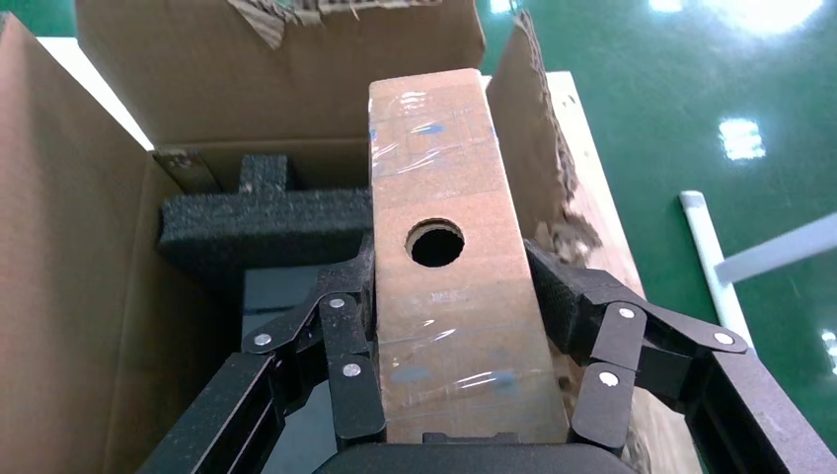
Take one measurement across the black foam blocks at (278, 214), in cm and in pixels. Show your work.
Real size ~ 17.2 cm
Opposite edges: (165, 257), (349, 188)
Size in the image = sqrt((349 - 165)**2 + (257 - 188)**2) = 197 px
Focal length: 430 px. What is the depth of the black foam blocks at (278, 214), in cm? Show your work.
Distance = focal length * real size / size in the image = 430 * 17.2 / 197 = 37.5 cm
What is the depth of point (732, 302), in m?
1.16
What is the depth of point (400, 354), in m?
0.13
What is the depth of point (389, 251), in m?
0.14
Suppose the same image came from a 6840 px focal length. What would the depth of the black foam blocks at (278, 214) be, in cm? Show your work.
Distance = focal length * real size / size in the image = 6840 * 17.2 / 197 = 597.2 cm
